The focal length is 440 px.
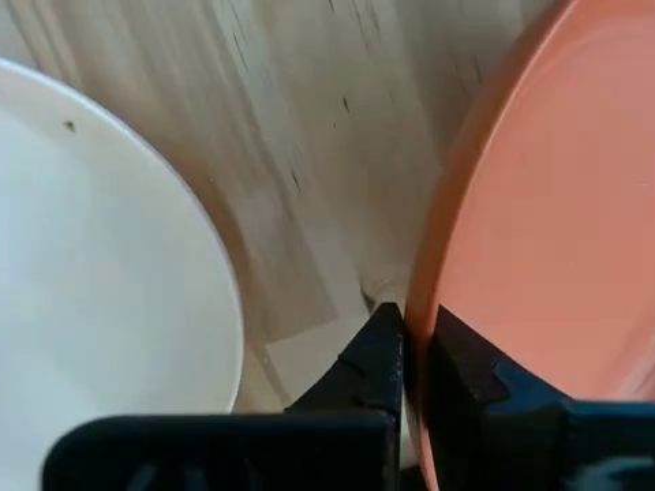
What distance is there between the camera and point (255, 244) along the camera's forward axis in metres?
0.174

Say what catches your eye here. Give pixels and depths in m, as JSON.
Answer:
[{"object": "terracotta plate", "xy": [605, 205], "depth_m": 0.134}, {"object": "cream-peach plate", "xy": [59, 246], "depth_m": 0.170}]

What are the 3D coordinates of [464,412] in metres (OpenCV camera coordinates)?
(0.021, 0.025, 0.065)

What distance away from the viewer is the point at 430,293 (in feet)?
0.288

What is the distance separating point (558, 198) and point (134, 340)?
164 millimetres

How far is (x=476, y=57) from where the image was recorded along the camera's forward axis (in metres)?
0.158

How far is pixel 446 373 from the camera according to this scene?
0.241ft

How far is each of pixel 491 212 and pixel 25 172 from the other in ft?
0.512

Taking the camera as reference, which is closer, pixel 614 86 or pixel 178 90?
pixel 614 86

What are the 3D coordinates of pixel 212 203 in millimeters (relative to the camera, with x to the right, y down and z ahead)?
(-42, -15, 169)

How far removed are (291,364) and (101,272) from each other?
0.082m

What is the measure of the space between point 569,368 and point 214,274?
0.134m

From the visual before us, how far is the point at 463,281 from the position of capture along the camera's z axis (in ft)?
0.377

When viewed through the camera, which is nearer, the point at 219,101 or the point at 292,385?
the point at 219,101

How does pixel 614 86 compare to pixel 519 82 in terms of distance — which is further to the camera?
pixel 614 86

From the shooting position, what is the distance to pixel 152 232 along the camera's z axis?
0.170m

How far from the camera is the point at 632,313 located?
0.512 feet

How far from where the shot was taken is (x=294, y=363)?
0.625 feet
